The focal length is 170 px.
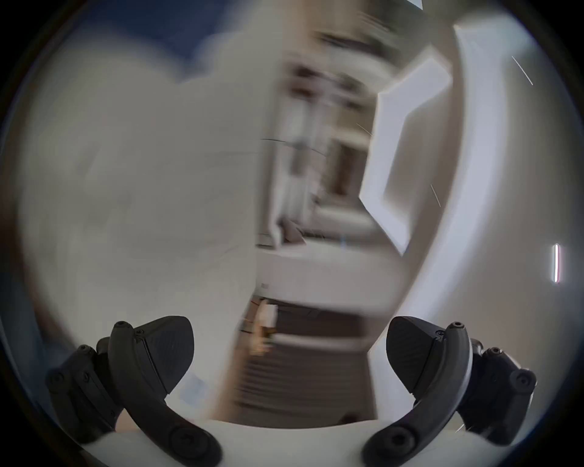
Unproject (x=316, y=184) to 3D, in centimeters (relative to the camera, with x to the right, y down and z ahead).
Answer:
(35.7, -72.8, 245.4)

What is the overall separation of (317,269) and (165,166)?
200.9 cm

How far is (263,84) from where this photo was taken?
0.527 metres

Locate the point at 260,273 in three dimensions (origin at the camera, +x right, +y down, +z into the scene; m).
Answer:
(-0.445, 0.544, 2.340)

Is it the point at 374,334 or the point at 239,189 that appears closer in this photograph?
the point at 239,189

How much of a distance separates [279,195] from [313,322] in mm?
3065

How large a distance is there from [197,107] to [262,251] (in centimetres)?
196.8

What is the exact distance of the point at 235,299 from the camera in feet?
3.467

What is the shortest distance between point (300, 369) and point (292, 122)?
387.9 cm

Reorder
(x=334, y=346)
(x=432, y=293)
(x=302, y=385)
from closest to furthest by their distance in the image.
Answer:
(x=432, y=293) < (x=302, y=385) < (x=334, y=346)

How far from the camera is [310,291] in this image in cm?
228.9

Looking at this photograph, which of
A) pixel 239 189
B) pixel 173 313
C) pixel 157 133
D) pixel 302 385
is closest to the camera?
pixel 157 133

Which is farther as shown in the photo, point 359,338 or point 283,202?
point 359,338

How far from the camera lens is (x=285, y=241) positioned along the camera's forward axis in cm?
251.8

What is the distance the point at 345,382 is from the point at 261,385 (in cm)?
152.3

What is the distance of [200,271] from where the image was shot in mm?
615

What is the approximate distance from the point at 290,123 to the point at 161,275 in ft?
6.291

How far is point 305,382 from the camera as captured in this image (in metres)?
2.326

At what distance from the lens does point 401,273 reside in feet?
7.420

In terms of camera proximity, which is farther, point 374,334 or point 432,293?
point 374,334

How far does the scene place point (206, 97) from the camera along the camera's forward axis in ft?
1.073

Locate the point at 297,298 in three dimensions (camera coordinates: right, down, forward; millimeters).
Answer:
(74, 935, 2387)

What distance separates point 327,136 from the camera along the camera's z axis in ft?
7.088
